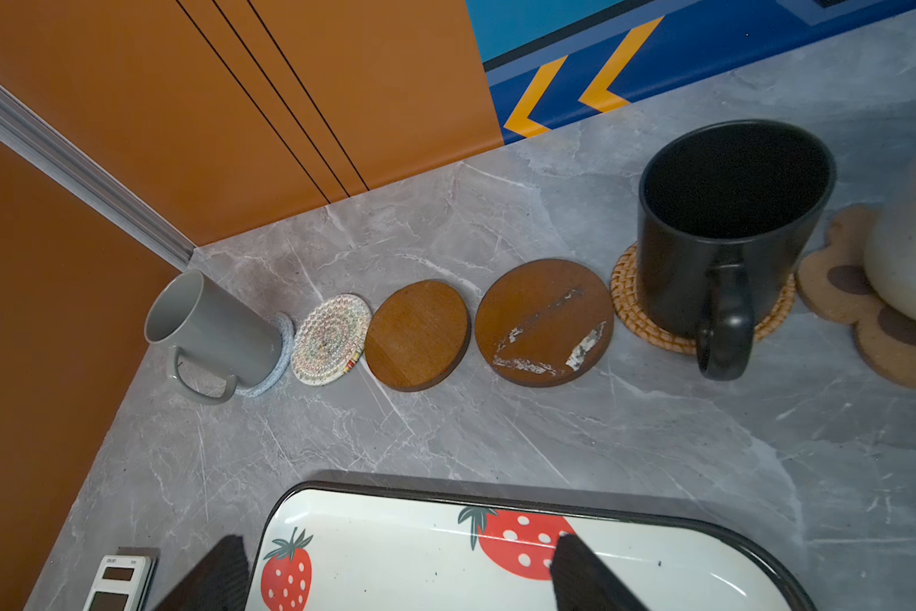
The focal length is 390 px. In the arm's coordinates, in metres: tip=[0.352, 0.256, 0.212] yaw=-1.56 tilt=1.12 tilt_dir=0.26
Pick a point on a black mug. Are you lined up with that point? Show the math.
Black mug: at (737, 185)
Spot straight below the gripper: (549, 588)
Offset right in the image ≈ 0.163 m
Offset up in the image ≈ 0.187 m
Image right, in the arm's axes = (cos(yaw), sin(yaw)) = (cos(-1.56), sin(-1.56)) = (0.011, -1.000)
Image up, in the arm's axes = (-sin(yaw), cos(yaw)) = (1.000, 0.011)
Move = offset right × image right + offset up × image up = 0.163 × (0.011, -1.000) + 0.187 × (1.000, 0.011) = (0.189, -0.161) m
New position = tip + move = (0.352, 0.256) + (0.189, -0.161) = (0.541, 0.095) m
Distance to move = √(0.189² + (-0.161)²) = 0.248 m
Lined up (within 0.02 m)? 0.248 ≥ 0.02, so no
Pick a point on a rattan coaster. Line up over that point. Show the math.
Rattan coaster: at (331, 334)
Spot straight below the gripper: (549, 588)
Offset right in the image ≈ -0.183 m
Offset up in the image ≈ 0.231 m
Image right, in the arm's axes = (cos(yaw), sin(yaw)) = (cos(-1.56), sin(-1.56)) = (0.011, -1.000)
Image up, in the arm's axes = (-sin(yaw), cos(yaw)) = (1.000, 0.011)
Move = offset right × image right + offset up × image up = -0.183 × (0.011, -1.000) + 0.231 × (1.000, 0.011) = (0.229, 0.186) m
New position = tip + move = (0.352, 0.256) + (0.229, 0.186) = (0.581, 0.442) m
Distance to move = √(0.229² + 0.186²) = 0.295 m
Lined up already (within 0.02 m)? 0.295 ≥ 0.02, so no
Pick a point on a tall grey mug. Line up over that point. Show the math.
Tall grey mug: at (208, 329)
Spot straight below the gripper: (549, 588)
Offset right in the image ≈ -0.258 m
Offset up in the image ≈ 0.206 m
Image right, in the arm's axes = (cos(yaw), sin(yaw)) = (cos(-1.56), sin(-1.56)) = (0.011, -1.000)
Image up, in the arm's axes = (-sin(yaw), cos(yaw)) = (1.000, 0.011)
Move = offset right × image right + offset up × image up = -0.258 × (0.011, -1.000) + 0.206 × (1.000, 0.011) = (0.203, 0.260) m
New position = tip + move = (0.352, 0.256) + (0.203, 0.260) = (0.555, 0.516) m
Distance to move = √(0.203² + 0.260²) = 0.330 m
Lined up already (within 0.02 m)? 0.330 ≥ 0.02, so no
